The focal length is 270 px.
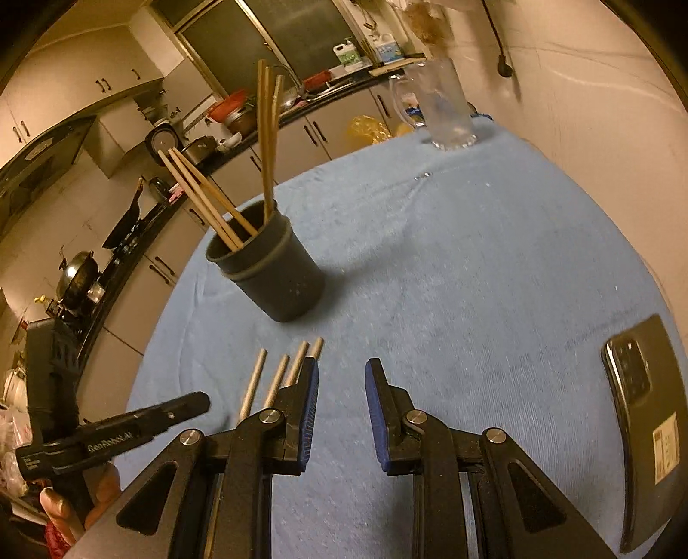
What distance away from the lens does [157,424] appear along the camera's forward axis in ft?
0.448

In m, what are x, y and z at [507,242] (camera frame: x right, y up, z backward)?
(0.152, 0.050, -0.201)

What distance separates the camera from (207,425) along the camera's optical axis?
0.224 m

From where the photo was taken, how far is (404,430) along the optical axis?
0.076 m

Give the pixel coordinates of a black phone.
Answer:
[645,426]

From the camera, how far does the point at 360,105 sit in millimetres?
1070

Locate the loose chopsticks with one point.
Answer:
[275,379]

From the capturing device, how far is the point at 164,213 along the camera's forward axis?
105.9 centimetres

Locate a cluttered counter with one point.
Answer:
[129,241]

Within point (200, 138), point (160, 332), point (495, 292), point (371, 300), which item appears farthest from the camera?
point (200, 138)

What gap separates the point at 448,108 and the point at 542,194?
199 millimetres

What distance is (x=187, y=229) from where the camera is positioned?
1.188 metres

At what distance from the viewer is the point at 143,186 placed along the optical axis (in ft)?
4.574

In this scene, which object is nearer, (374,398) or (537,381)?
(374,398)

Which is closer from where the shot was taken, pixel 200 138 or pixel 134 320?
pixel 134 320

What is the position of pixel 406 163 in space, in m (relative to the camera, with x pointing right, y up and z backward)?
(0.105, 0.209, -0.365)

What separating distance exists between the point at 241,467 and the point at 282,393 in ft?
0.134

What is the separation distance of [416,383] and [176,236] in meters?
1.335

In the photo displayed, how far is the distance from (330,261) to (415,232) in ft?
0.322

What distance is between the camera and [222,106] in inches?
50.71

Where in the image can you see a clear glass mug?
[443, 108]
